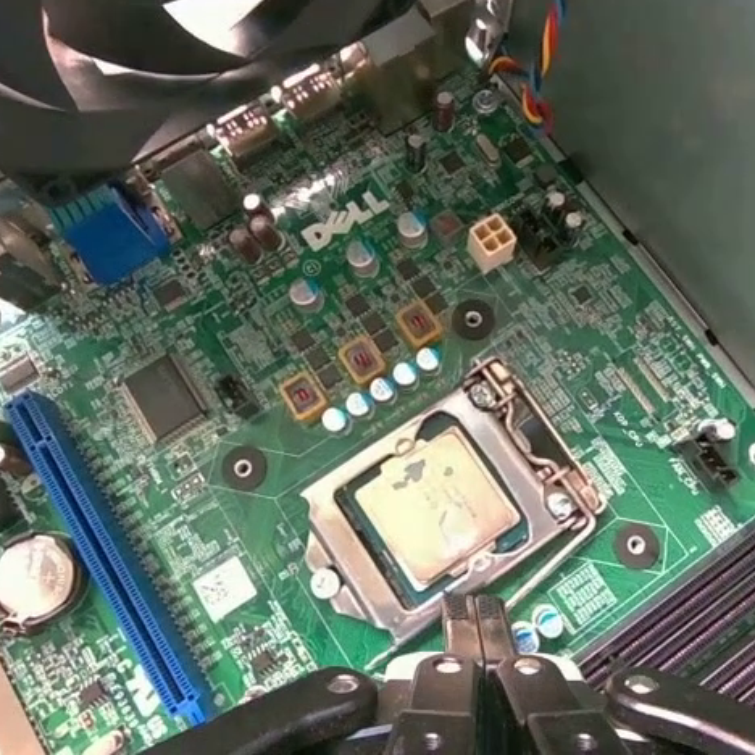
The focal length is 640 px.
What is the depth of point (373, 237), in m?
0.19
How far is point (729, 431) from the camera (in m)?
0.16
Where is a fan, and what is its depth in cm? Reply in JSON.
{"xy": [68, 78], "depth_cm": 12.6}
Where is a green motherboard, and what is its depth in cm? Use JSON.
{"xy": [623, 379], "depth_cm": 17.8}
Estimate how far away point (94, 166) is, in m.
0.13
